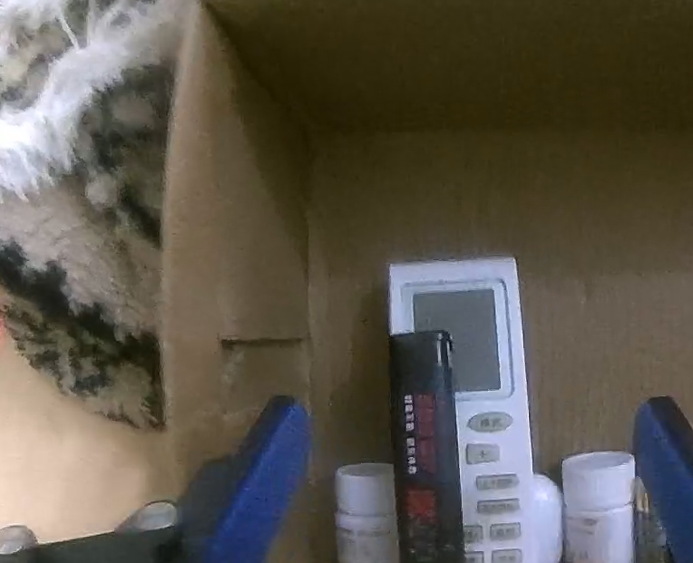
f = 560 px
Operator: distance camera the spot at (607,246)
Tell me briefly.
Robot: About 19.5 cm.
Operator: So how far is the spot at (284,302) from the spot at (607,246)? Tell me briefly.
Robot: Somewhere around 12.1 cm.
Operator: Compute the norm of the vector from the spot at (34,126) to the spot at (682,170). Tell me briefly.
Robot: ~27.2 cm
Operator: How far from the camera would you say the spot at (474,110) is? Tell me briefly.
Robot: Maybe 18.7 cm.
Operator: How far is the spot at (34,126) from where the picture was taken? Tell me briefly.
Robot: Roughly 20.9 cm.
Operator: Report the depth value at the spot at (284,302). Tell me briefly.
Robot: Roughly 18.9 cm from the viewpoint.
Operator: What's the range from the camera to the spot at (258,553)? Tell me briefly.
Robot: Maybe 8.8 cm.
